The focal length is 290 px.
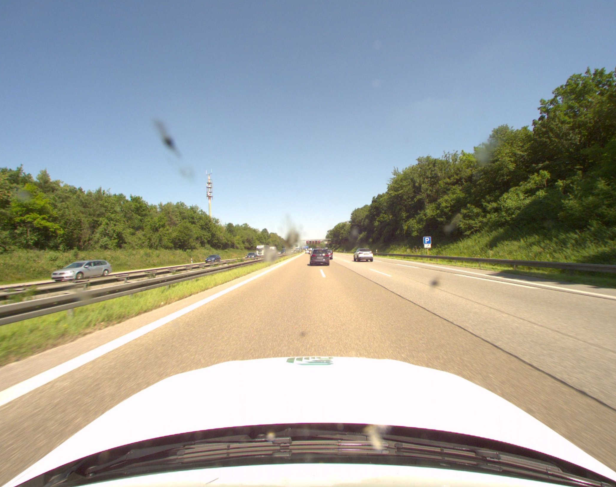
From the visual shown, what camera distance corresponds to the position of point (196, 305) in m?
7.92

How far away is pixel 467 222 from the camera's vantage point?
34.6 m

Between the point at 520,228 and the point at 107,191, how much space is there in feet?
189

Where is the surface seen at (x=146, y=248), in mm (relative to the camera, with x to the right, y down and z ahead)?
(-31281, 1035, 55450)

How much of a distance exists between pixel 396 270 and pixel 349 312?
1342cm

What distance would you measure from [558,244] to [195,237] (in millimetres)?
74146

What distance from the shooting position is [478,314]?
6.52 metres

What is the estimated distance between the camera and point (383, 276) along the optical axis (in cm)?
1591

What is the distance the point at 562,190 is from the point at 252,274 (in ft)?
91.4

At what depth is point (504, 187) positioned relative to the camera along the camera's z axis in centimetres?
3485

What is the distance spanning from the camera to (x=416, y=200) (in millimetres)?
55598

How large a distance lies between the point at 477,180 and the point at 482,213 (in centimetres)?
527

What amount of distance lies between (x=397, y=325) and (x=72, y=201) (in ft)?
184

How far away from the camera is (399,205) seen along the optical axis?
60.9 metres

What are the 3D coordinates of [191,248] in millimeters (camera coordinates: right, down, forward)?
(-30182, 1386, 73872)

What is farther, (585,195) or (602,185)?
(585,195)

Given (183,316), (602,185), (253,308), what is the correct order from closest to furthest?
(183,316) < (253,308) < (602,185)

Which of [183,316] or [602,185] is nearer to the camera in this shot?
[183,316]

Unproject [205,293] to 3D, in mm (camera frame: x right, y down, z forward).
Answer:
(-3634, 1763, 10158)

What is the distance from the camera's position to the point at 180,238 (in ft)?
222

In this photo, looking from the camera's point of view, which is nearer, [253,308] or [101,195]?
[253,308]

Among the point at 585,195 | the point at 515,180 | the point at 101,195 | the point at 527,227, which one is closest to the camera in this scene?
the point at 585,195

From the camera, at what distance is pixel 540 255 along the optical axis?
1956 centimetres
